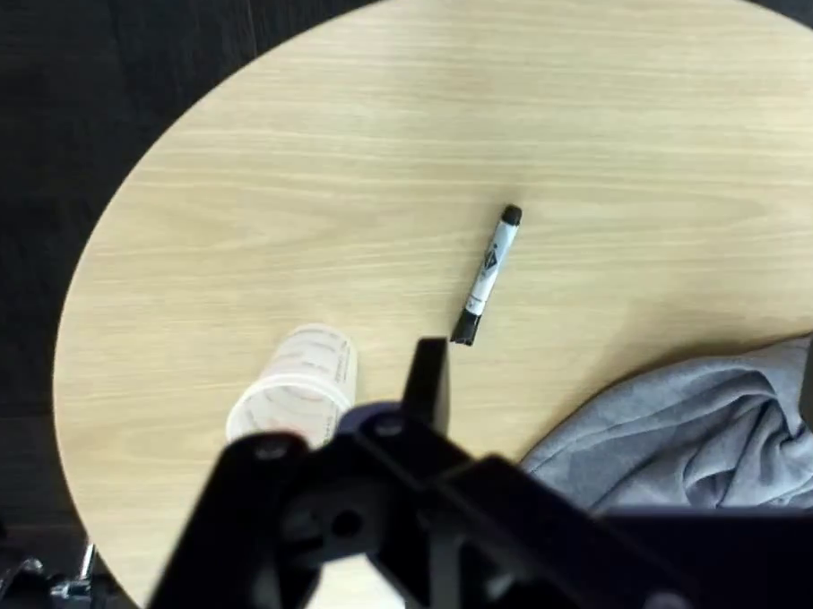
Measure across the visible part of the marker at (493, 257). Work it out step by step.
Actual span ≈ 12.8 cm
Edges: (460, 343), (514, 206)
Span in pixels = √((514 - 460)² + (343 - 206)²) = 147 px
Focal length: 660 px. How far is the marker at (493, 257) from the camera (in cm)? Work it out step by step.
Distance = focal length · actual span / span in pixels = 660 · 12.8 / 147 = 57.5 cm
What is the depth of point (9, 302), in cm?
131.3
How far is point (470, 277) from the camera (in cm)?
56.2
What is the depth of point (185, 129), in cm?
49.1
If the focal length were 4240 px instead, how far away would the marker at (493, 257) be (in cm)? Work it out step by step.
Distance = focal length · actual span / span in pixels = 4240 · 12.8 / 147 = 369.2 cm
